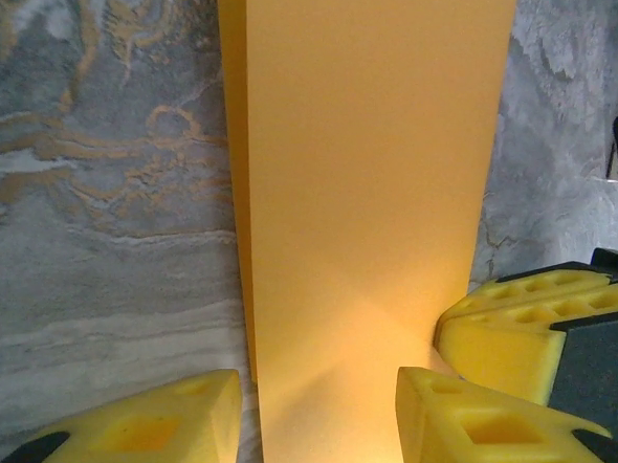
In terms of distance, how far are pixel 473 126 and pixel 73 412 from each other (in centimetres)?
13.3

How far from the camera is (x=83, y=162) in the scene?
6.8 cm

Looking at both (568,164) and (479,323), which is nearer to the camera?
(479,323)

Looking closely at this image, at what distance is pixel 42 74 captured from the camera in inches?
2.44

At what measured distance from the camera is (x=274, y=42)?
0.08m

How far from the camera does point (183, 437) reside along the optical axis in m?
0.06

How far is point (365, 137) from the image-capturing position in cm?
10.5

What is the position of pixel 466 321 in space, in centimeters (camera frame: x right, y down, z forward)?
(5.5, 3.1, 14.2)

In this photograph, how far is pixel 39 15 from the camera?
2.38 inches

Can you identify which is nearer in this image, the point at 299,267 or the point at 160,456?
the point at 160,456

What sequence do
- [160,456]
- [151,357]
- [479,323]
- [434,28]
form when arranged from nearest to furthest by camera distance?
1. [160,456]
2. [151,357]
3. [434,28]
4. [479,323]

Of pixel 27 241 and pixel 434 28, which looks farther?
pixel 434 28

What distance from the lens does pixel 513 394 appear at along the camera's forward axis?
129mm

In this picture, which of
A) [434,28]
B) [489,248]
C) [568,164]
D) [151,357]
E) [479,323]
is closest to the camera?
[151,357]

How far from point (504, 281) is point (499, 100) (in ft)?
0.23

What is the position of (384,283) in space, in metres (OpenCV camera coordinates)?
(0.023, 0.016, 0.125)

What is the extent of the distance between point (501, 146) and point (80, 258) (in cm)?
14.4

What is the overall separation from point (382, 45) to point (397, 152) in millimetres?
28

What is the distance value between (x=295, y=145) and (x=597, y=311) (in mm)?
110

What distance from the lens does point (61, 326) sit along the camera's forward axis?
0.07 metres

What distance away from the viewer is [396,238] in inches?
4.83

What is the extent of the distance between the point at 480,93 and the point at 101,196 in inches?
4.59

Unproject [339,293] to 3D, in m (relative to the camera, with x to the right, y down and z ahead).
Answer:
(0.008, 0.017, 0.113)
